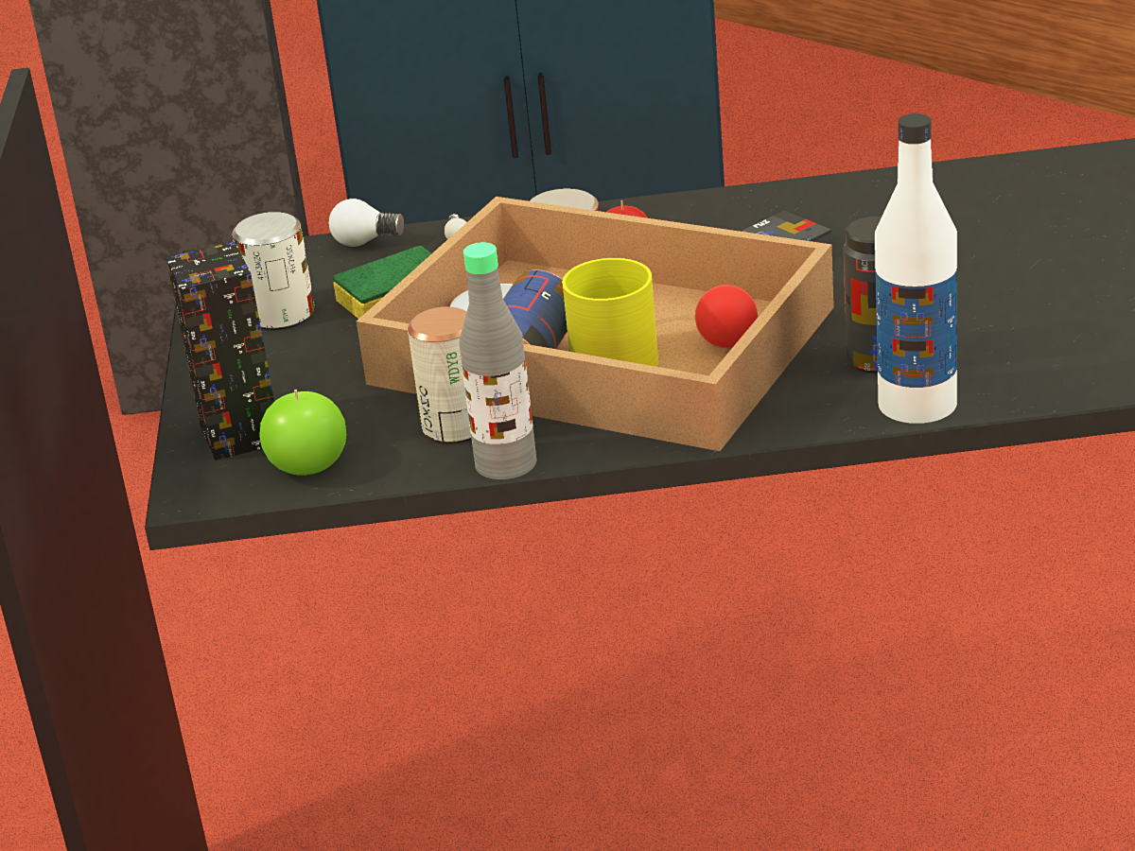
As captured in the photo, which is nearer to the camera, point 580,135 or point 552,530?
point 552,530

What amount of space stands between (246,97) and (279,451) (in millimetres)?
1849

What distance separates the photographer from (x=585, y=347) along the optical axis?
2275 millimetres

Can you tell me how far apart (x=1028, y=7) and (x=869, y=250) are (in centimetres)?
295.9

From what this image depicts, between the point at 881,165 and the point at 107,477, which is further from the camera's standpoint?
the point at 881,165

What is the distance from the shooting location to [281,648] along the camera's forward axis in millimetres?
3532

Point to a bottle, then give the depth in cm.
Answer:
[495, 373], 210.3 cm

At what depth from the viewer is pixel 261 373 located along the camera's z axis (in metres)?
2.211

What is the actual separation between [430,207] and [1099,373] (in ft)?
6.882

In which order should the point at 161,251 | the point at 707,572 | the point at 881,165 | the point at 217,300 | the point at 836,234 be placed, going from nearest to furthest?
the point at 217,300 < the point at 836,234 < the point at 707,572 < the point at 161,251 < the point at 881,165

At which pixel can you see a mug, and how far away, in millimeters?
[611, 310], 2243 millimeters

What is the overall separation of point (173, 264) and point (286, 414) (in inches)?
7.28

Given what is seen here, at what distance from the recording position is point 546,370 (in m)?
2.221

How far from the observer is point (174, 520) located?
215.4cm

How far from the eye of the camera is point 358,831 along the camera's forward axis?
3148 millimetres

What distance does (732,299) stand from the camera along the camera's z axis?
2298mm

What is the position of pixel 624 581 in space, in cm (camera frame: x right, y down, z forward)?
(9.1, 24.8, 360.3)

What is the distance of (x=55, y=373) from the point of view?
247.1 centimetres

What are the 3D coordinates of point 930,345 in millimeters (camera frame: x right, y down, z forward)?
(343, -76, 2138)
